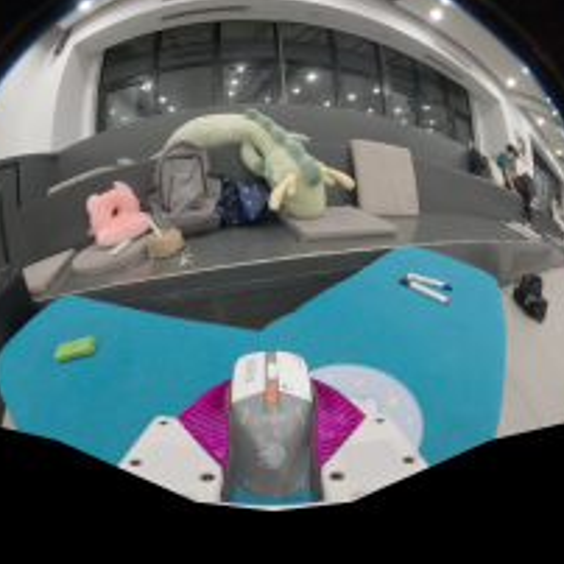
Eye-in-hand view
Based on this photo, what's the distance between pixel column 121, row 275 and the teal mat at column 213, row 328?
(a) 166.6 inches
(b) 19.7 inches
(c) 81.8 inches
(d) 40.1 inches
(b) 19.7 inches
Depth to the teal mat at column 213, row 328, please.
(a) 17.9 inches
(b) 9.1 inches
(a) 17.9 inches
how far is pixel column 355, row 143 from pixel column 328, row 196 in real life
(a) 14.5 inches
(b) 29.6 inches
(a) 14.5 inches
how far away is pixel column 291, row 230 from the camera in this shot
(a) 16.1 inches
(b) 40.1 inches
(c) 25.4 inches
(b) 40.1 inches
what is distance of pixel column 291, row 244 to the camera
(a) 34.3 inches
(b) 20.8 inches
(a) 34.3 inches
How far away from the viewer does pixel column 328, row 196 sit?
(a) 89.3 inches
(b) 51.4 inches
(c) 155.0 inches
(b) 51.4 inches
